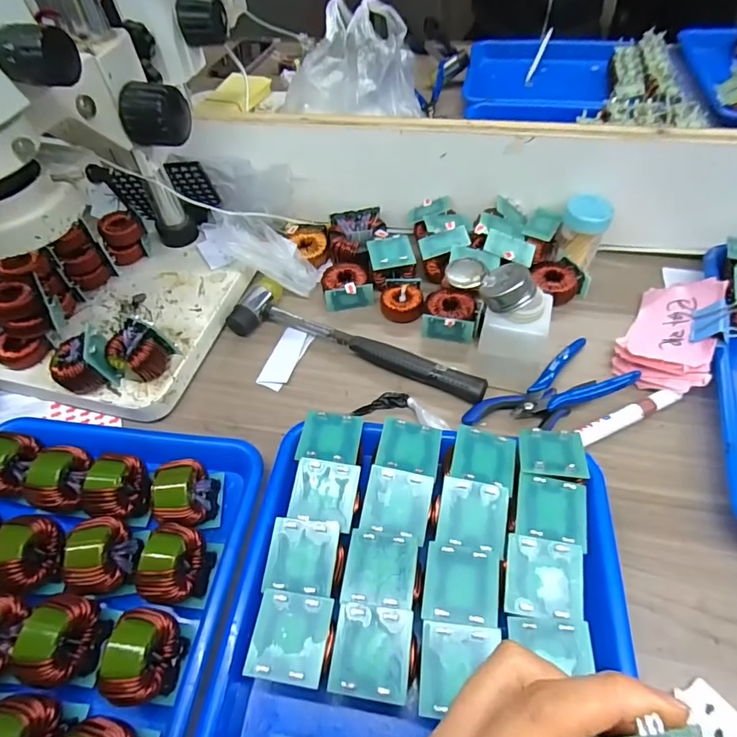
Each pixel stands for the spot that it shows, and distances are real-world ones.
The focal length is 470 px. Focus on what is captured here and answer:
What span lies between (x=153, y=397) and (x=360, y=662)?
0.916 feet

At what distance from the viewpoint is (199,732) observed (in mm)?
272

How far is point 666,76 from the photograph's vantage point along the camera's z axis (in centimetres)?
73.1

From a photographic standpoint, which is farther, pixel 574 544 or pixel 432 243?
pixel 432 243

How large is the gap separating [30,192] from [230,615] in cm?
32.6

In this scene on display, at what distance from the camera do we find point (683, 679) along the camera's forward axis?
0.965ft

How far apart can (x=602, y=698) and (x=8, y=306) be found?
1.598ft

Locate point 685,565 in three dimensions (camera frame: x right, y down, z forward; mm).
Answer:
(226, 140, 335)

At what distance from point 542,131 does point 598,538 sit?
37.9 centimetres

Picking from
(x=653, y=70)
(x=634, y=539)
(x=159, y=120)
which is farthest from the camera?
(x=653, y=70)

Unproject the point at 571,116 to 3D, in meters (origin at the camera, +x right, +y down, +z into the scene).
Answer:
(0.288, -0.358, 0.668)

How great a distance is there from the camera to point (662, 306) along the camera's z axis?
467 millimetres

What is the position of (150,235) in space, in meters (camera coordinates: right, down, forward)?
(-0.255, -0.156, 0.551)

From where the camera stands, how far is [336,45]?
21.98 inches

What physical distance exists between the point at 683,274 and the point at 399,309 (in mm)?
305

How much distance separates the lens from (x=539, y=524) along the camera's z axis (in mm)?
311

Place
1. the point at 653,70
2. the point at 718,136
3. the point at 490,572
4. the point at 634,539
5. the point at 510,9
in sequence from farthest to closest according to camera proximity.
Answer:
the point at 510,9 > the point at 653,70 > the point at 718,136 > the point at 634,539 > the point at 490,572

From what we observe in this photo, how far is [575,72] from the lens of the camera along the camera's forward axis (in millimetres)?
845

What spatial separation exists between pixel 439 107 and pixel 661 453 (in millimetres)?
646

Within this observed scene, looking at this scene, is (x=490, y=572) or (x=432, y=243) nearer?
(x=490, y=572)

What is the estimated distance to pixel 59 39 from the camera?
276 mm

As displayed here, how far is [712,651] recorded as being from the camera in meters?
0.303

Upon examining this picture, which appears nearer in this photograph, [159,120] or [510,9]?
[159,120]
